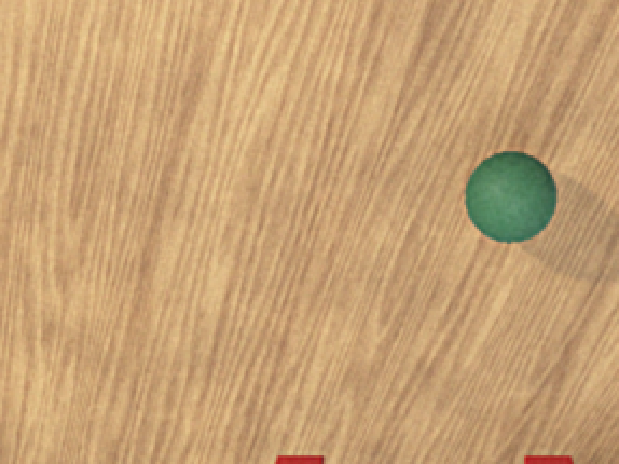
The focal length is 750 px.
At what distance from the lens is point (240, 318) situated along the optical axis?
0.383m

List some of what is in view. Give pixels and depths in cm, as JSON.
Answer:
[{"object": "ball", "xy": [510, 197], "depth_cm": 29.8}]

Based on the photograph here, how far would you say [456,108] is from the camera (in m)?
0.325

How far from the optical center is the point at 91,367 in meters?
0.407

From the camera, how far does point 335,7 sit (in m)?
0.316

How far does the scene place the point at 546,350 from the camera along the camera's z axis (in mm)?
367
